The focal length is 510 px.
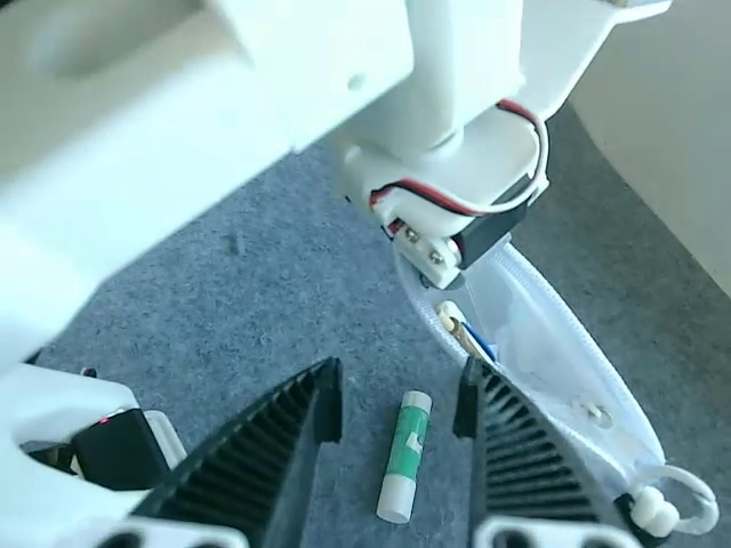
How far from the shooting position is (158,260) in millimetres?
403

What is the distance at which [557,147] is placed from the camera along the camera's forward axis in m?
0.638

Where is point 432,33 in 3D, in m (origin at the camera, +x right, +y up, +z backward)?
(0.010, 0.045, -0.096)

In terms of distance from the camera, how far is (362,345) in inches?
15.19

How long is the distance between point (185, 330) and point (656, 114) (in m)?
0.537

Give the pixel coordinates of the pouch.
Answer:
(547, 353)

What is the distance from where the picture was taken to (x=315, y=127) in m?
0.092

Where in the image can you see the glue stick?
(402, 454)

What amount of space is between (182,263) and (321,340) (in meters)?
0.128

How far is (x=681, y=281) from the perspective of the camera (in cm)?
50.9

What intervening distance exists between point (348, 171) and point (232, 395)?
236mm

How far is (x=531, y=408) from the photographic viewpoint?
0.105m

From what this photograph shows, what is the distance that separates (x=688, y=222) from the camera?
54.5cm

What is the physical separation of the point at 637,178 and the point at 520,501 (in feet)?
2.003

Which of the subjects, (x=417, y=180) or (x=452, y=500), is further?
(x=452, y=500)

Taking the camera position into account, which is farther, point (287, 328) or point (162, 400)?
point (287, 328)

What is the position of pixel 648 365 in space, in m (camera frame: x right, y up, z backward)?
(0.223, -0.076, -0.427)

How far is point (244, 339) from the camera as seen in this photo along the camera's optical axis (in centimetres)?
37.0

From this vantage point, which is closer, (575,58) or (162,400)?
(575,58)
